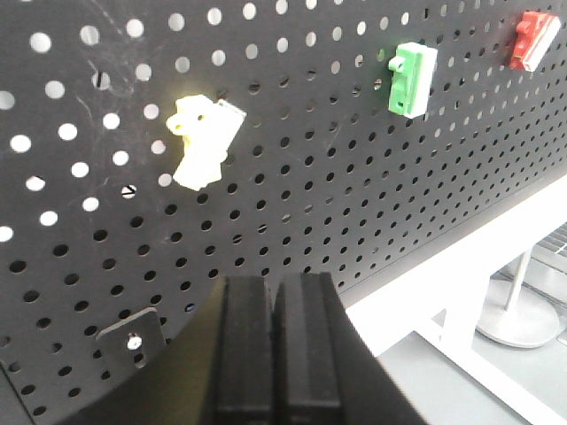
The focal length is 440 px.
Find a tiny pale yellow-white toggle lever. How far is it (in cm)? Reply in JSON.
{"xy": [207, 124], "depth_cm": 18.1}
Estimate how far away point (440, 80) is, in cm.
27.8
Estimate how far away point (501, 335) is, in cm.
136.8
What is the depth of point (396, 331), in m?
0.322
